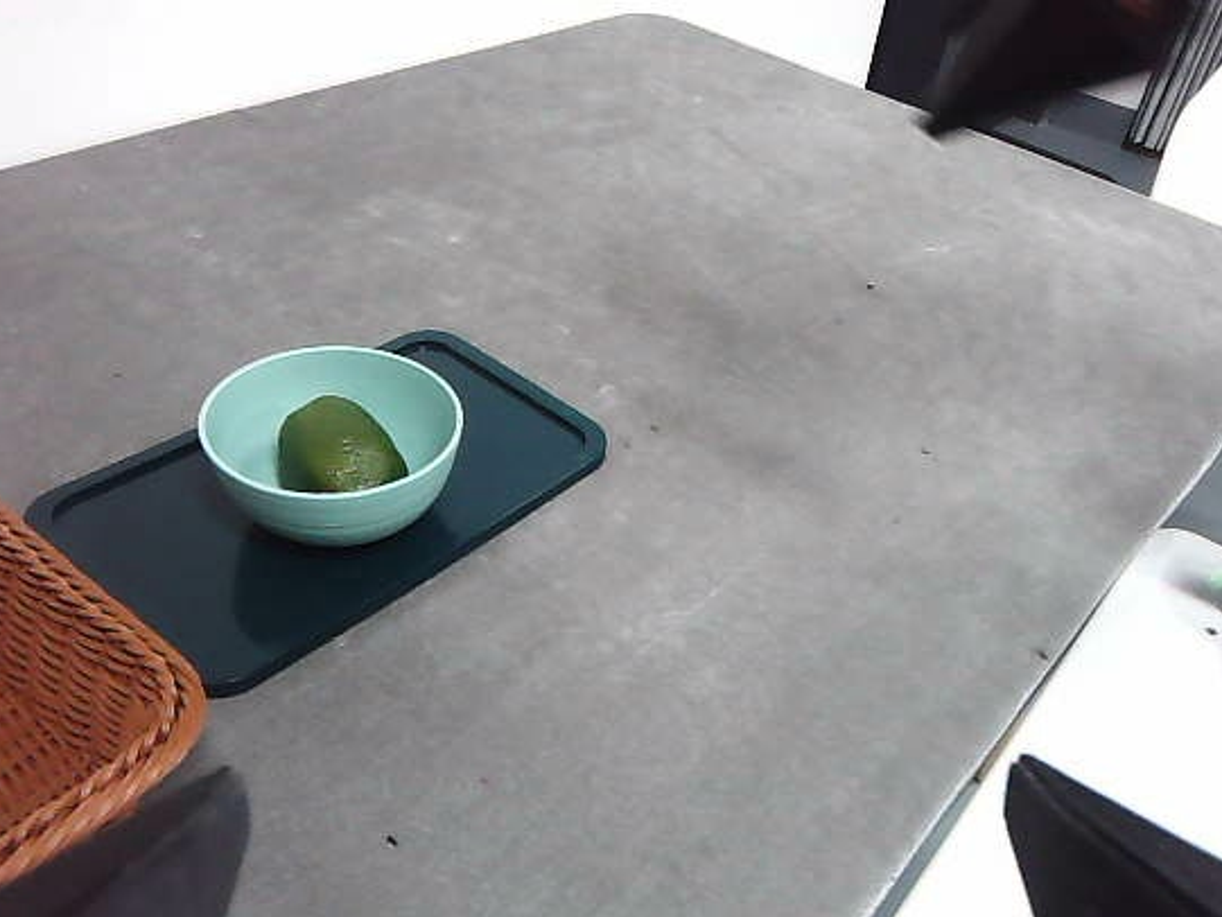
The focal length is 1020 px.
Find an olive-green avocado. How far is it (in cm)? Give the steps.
Location: (339, 446)
Endpoints: (278, 443), (391, 443)
Size in the image = 391 - 278 = 113 px
Actual size ~ 5.4 cm
Depth = focal length * actual size / size in the image = 1020 * 5.4 / 113 = 48.7 cm
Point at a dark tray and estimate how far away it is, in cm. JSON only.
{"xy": [502, 441], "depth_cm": 58.3}
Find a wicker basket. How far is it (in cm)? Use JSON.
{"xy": [5, 701], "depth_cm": 41.3}
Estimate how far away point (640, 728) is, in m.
0.447
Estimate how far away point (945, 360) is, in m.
0.702
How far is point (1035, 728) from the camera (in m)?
0.473
